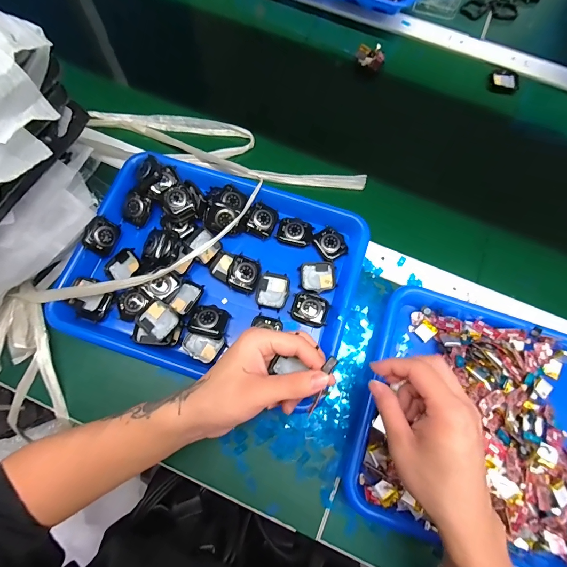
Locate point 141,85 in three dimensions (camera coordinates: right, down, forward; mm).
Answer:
(-455, -637, 1023)

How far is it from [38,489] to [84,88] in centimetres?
105.8

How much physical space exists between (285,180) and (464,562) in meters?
0.429

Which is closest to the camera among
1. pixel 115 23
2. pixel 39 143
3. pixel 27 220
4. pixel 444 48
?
pixel 39 143

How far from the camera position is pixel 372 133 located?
0.588m

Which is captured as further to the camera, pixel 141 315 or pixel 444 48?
pixel 444 48

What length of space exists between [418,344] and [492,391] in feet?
0.280

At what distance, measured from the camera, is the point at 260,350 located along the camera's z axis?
0.271 m

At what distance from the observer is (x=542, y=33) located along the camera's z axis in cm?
56.6

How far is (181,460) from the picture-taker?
0.335 metres

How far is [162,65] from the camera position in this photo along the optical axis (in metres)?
1.022

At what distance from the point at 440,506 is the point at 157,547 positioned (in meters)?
0.279

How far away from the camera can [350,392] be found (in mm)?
371

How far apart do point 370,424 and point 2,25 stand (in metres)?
0.472

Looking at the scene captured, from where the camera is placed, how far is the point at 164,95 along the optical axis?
109.3 centimetres

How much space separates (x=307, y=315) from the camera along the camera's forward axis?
1.256ft

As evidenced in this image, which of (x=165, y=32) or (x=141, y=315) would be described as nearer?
(x=141, y=315)

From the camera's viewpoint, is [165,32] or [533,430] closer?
[533,430]

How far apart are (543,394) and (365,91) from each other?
0.511 metres

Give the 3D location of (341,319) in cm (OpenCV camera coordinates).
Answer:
(6.7, 4.1, 36.8)

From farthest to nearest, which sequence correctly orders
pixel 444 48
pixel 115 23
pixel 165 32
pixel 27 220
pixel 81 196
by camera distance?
pixel 165 32 > pixel 115 23 > pixel 444 48 > pixel 81 196 > pixel 27 220

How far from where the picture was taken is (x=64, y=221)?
1.173ft

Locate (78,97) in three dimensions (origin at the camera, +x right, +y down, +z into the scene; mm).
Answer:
(-599, -543, 930)
